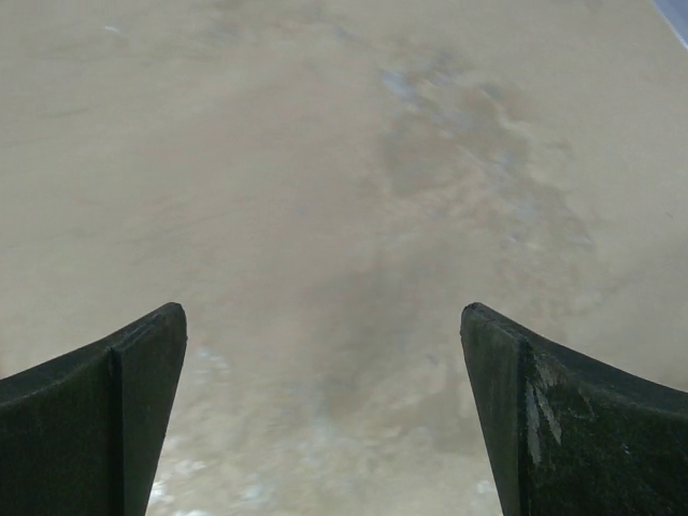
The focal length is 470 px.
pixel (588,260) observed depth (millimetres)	234
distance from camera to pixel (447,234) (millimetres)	238
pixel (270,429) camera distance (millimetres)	216
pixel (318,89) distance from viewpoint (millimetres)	260
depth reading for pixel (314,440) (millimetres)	215
